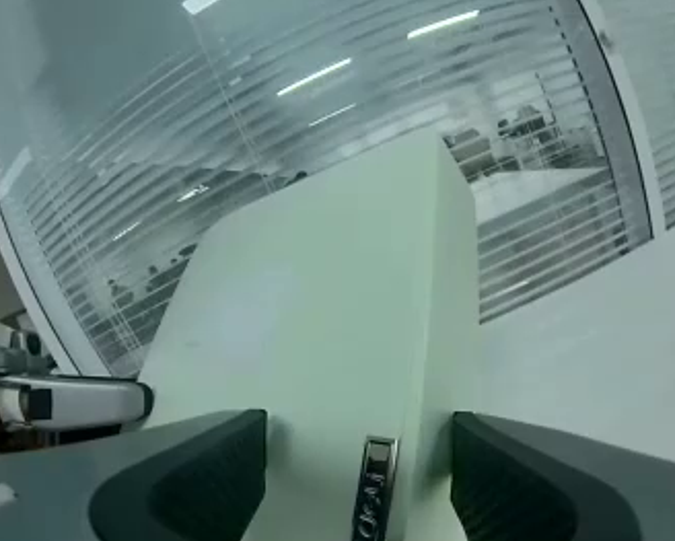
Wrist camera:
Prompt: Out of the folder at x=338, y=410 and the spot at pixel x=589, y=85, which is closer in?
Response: folder at x=338, y=410

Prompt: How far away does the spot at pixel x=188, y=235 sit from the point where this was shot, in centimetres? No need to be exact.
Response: 45

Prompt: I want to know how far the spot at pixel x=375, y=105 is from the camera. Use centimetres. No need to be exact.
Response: 38

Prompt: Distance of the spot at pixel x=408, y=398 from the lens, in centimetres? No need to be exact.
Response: 8

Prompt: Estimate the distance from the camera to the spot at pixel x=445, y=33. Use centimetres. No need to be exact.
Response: 34

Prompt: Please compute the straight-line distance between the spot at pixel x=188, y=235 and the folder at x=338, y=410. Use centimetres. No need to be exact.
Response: 43

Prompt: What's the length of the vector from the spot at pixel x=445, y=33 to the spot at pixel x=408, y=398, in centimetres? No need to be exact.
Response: 45

